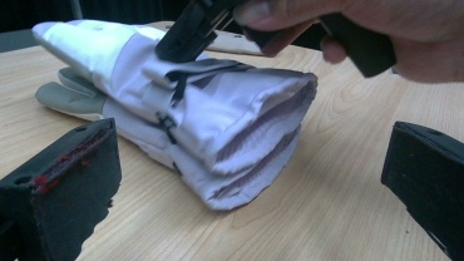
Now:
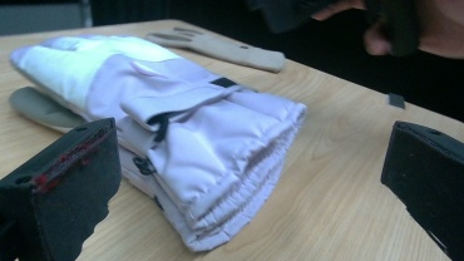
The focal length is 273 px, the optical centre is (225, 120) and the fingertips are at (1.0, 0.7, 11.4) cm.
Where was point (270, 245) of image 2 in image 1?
[282, 215]
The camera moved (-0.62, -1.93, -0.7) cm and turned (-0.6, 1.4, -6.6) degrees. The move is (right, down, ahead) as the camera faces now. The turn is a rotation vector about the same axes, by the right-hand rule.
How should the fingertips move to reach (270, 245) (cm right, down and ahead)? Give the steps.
Match in image 1: (282, 215)
Lens distortion: small
Without the rotation = (282, 215) rotated by (0.6, -1.4, 6.6) degrees = (264, 217)
Disparity in y = 217 - 245 = -28 px
Pixels from centre = 217 - 120 = 97 px
Depth = (focal length * move down - pixels from centre * move ahead) / disparity = (273 * (-1.93) - 97 * (-0.7)) / (-28) = (-526.89 - (-67.9)) / (-28) = -458.99 / (-28) = 16.4 cm
Right of the camera = (x - centre x) * depth / focal length = (270 - 225) * 16.4 / 273 = 2.7 cm
Down from the camera = (y - centre y) * depth / focal length = (245 - 120) * 16.4 / 273 = 7.5 cm
Offset = (right, down, depth) - fingertips = (2.7, 7.5, 16.4) - (1.0, 0.7, 11.4) = (1.7, 6.8, 5.0) cm
Between the fingers? no
